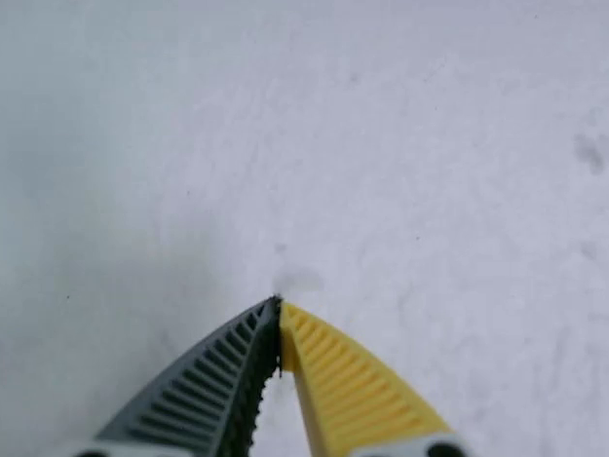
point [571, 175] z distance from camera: 20 cm
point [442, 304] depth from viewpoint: 18 cm
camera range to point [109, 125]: 20 cm
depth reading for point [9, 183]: 19 cm
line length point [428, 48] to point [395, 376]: 18 cm
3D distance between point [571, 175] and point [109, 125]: 21 cm
